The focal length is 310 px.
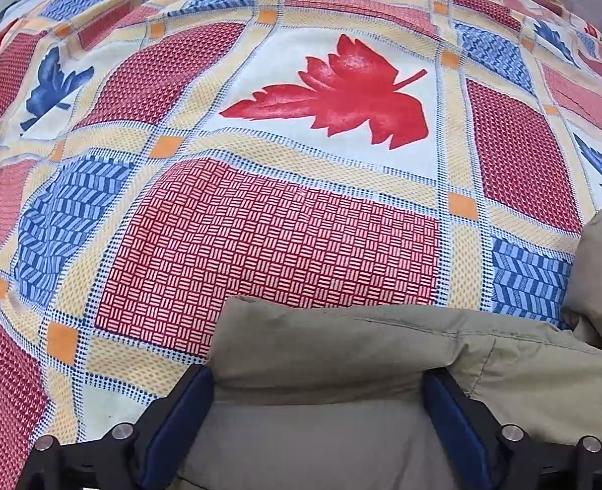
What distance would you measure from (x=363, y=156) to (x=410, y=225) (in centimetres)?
5.3

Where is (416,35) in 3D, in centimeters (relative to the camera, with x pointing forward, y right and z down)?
(22.7, 10.3, -20.3)

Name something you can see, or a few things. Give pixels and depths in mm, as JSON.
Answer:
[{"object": "puffy olive-khaki quilted jacket", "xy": [339, 484], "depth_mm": 85}]

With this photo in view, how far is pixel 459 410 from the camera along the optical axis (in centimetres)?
7.4

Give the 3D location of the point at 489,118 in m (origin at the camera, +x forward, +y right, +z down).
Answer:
(0.204, 0.151, -0.110)

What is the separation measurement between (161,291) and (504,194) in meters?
0.202

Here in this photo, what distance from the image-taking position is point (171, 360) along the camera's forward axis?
0.361ft

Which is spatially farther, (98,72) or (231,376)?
(98,72)

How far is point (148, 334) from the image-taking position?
0.372ft

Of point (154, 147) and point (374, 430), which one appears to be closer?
point (374, 430)

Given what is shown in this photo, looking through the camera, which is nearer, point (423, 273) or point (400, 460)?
point (400, 460)

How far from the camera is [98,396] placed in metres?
0.103

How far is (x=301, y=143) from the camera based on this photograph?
172 mm

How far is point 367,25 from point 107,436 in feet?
1.068

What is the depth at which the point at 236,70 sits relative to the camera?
0.203 meters

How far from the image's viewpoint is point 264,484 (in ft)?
0.281

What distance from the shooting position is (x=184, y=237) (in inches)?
5.24

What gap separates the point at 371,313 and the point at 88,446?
10.4 centimetres
